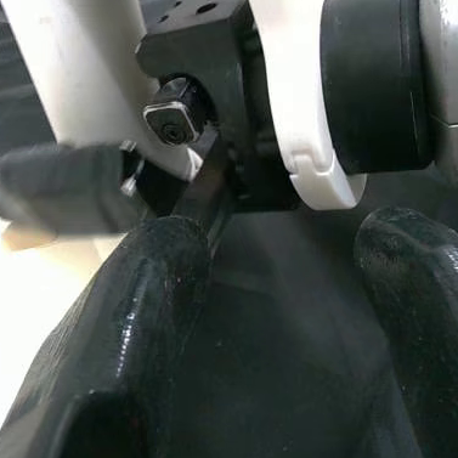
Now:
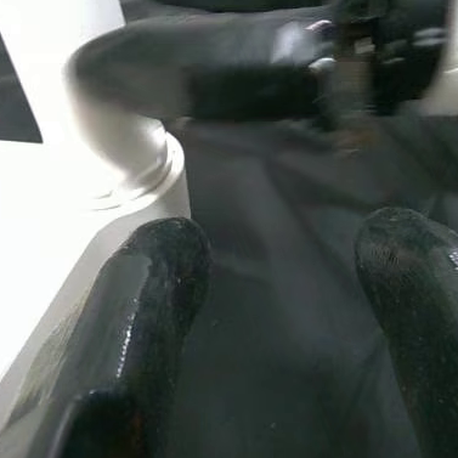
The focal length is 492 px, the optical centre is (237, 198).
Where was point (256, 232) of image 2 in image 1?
[259, 245]
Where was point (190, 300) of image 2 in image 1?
on the gripper
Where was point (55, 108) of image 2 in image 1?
moved
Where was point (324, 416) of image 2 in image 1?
[336, 434]
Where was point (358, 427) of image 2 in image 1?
[372, 444]
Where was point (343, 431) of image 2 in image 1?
[356, 450]
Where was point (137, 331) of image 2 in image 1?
on the gripper
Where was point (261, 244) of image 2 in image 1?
[264, 258]
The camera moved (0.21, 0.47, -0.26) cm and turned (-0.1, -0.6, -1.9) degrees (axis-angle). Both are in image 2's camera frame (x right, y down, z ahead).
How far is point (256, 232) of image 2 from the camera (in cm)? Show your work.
Match in image 1: (259, 245)
Lens distortion: small
With the camera's turn undone = (259, 245) rotated by (0.1, 0.6, 1.9) degrees = (263, 245)
Disparity in y = 245 − 232 = 13 px
Pixels from centre = 245 − 198 = 47 px
Depth = (focal length × move down − pixels from centre × move ahead) ÷ disparity = (492 × 0.47 − 47 × (-0.26)) ÷ 13 = (231.24 − (-12.22)) ÷ 13 = 243.46 ÷ 13 = 18.7 cm
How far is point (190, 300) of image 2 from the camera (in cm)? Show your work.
Match in image 1: it moves with the camera, so can't triangulate
Depth by eye ≈ 8.7 cm
